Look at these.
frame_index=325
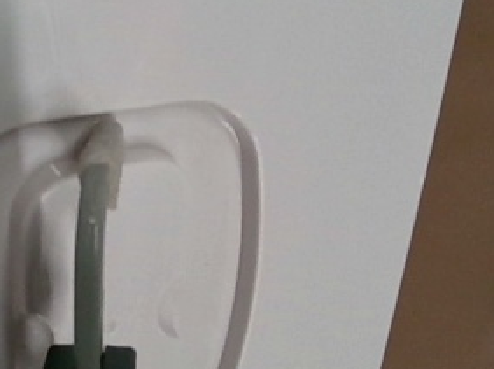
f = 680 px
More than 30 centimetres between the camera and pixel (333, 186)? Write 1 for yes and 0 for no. 0
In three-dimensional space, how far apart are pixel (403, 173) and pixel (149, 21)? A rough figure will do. About 12 centimetres
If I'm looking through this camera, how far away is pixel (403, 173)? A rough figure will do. About 25 centimetres
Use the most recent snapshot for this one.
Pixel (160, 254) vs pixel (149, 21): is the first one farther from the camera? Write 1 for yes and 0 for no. 1
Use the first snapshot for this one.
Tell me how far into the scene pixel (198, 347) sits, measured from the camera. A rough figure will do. About 23 centimetres
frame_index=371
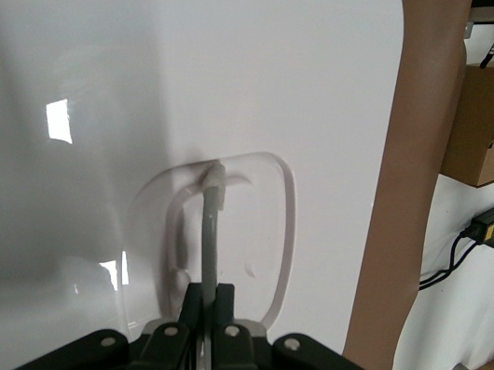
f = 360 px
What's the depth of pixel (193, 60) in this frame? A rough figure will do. About 15 centimetres
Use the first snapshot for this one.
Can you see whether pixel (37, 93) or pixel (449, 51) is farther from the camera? Pixel (449, 51)
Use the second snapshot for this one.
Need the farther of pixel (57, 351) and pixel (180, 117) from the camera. Pixel (180, 117)
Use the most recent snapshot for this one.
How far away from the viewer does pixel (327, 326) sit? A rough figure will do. About 26 centimetres
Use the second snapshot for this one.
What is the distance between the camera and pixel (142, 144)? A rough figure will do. About 15 centimetres
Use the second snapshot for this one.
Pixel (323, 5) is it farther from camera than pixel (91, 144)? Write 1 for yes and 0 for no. 1
